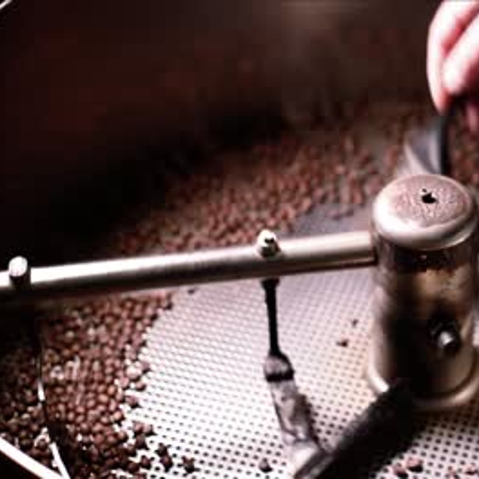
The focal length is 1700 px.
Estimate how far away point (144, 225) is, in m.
1.288
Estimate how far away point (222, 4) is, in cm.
131.3
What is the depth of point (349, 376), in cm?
118.2
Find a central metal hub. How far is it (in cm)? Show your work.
Position in the image: (425, 289)
Edges: (423, 175), (427, 407)
Size in the image = √((427 - 423)² + (407 - 175)²) = 232 px
True size ≈ 14.7 cm
Depth = focal length × true size / size in the image = 1700 × 14.7 / 232 = 107.7 cm
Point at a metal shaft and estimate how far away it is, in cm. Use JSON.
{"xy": [180, 267], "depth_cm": 105.4}
